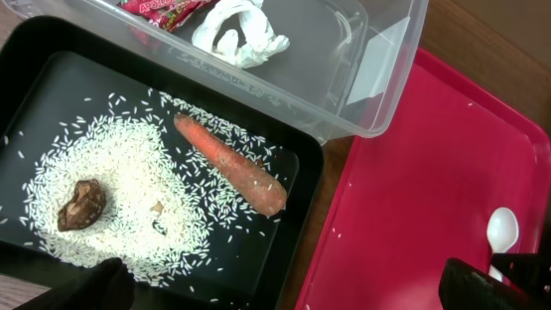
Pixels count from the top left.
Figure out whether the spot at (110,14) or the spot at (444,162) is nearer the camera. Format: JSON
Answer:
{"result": "spot at (110,14)"}
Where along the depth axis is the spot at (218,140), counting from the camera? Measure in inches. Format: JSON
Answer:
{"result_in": 11.9}
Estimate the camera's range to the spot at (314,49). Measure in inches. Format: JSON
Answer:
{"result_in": 14.2}
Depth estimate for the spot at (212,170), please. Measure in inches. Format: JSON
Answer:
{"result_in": 12.3}
